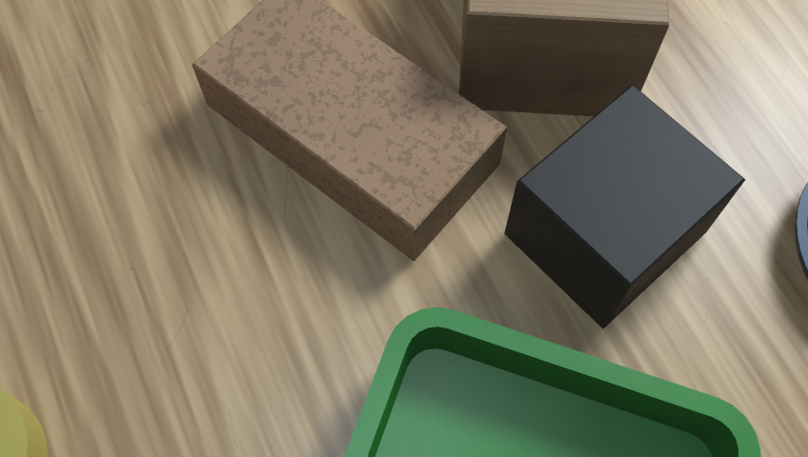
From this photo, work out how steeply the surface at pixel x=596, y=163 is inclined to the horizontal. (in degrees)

0 degrees.

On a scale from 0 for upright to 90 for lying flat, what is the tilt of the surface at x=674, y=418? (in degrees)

0 degrees.

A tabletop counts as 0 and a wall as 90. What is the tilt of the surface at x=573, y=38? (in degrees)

90 degrees.

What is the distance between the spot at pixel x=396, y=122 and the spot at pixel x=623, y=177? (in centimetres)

9 cm.

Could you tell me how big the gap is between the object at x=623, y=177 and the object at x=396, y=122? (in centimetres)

2 cm.

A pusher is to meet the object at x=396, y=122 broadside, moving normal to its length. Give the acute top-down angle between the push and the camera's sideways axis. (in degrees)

50 degrees.

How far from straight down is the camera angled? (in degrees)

24 degrees.

